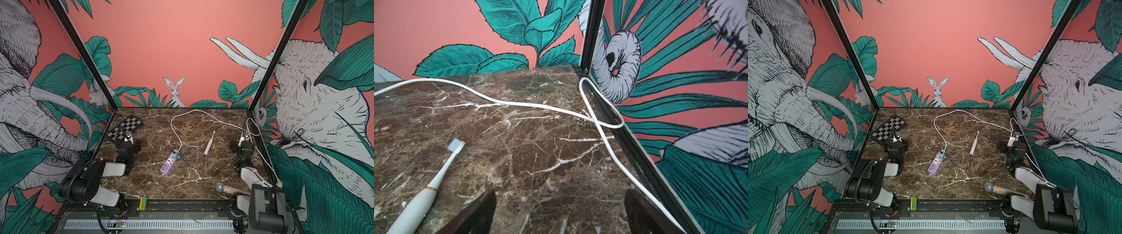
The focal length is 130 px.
From the jaws, how far left or right is the toothbrush near (425, 192)? -> Close to 18.4 cm left.
tcp to the toothbrush near (425, 192) along the approach axis, how far -> 5.4 cm ahead.
